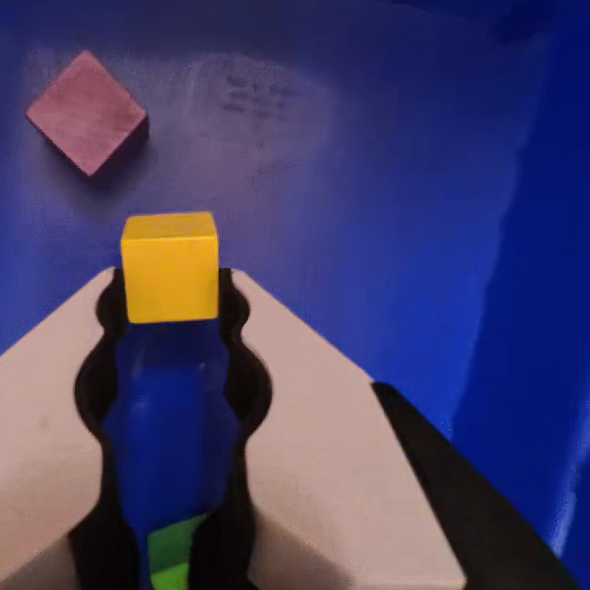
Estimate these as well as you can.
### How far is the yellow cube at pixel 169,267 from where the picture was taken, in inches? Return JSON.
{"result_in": 5.2}

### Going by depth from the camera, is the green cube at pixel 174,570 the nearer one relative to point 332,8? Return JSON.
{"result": true}

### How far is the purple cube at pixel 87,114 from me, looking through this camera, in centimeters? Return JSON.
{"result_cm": 14.4}

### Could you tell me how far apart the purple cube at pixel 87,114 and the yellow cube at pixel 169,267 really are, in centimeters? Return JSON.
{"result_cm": 5.2}

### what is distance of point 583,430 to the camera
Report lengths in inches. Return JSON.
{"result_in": 6.4}

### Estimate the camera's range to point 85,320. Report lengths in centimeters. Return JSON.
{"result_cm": 10.4}

